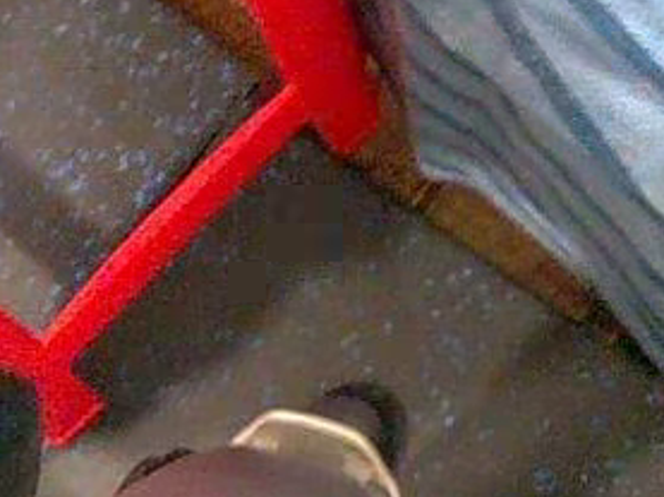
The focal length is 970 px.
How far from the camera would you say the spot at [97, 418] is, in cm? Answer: Approx. 62.8 centimeters
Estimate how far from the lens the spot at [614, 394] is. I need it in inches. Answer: Approx. 23.5 inches
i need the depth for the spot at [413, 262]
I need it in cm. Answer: Approx. 62.3 centimeters
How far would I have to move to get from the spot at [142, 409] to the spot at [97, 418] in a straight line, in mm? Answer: Approx. 32 millimeters
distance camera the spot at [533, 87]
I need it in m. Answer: Approx. 0.372 meters
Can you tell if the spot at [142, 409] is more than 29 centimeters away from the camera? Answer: Yes
